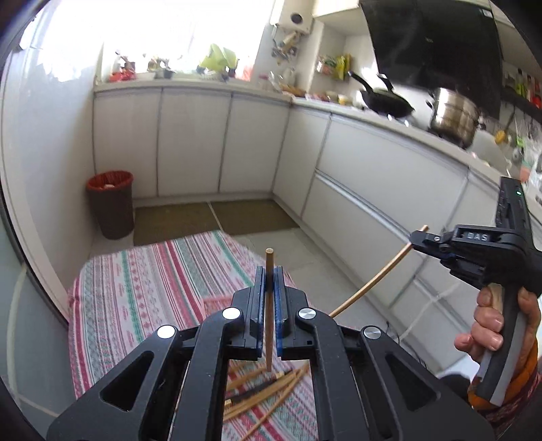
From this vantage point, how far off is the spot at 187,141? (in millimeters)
1048

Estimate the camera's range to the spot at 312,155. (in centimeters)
110.5

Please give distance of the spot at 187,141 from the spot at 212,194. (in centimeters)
40.0

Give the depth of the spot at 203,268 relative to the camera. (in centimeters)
54.2

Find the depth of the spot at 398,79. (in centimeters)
94.7

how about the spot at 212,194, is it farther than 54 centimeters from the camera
yep

